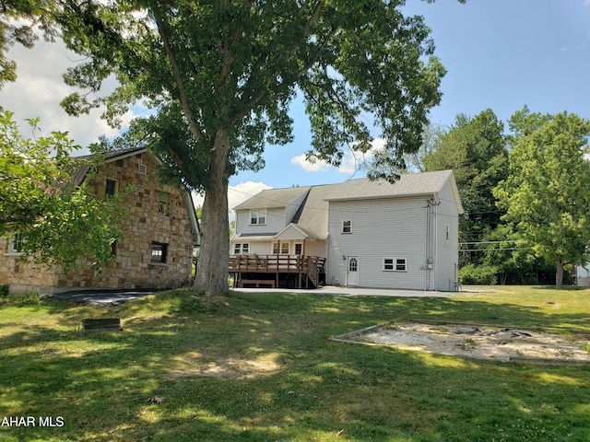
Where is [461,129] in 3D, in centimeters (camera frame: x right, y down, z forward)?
(2022, -1114, 4847)

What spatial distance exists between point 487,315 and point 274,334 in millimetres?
7600

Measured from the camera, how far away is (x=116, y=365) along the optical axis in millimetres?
5930

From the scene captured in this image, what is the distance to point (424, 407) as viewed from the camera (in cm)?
424

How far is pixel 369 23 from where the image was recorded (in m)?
12.9

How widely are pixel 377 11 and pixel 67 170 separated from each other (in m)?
9.87

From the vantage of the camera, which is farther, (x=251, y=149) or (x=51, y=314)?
(x=251, y=149)

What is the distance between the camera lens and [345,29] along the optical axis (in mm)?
12555

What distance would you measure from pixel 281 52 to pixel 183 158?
457 centimetres

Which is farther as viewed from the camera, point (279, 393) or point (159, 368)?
point (159, 368)

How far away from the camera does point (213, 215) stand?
1312 centimetres

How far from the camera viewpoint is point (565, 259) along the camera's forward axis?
1102 inches

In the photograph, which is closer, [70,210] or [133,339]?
[70,210]

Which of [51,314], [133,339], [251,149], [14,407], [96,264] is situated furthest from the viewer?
[251,149]

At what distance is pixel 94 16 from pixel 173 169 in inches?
205

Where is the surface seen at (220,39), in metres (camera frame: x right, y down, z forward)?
(-2.13, -5.24, 11.48)

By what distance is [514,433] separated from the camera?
354 centimetres

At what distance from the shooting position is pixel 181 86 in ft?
40.2

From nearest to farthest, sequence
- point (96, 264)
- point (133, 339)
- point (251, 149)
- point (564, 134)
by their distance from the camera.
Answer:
point (96, 264), point (133, 339), point (251, 149), point (564, 134)

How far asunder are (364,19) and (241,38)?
3.64 metres

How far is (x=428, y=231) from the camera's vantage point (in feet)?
83.3

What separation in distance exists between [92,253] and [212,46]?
9878 millimetres

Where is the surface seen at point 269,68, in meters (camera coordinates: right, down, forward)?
(-0.77, -4.65, 12.16)
